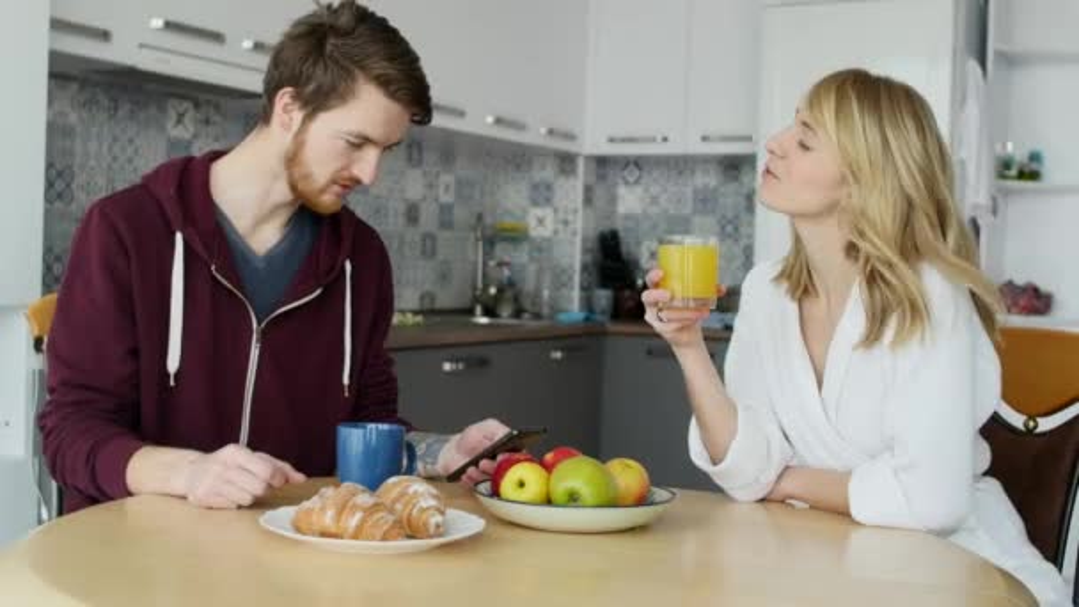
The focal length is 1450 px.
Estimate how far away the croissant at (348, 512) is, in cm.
141.4
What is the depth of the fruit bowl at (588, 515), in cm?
155.3
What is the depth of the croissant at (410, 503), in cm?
145.3
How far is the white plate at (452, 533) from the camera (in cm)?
142.2
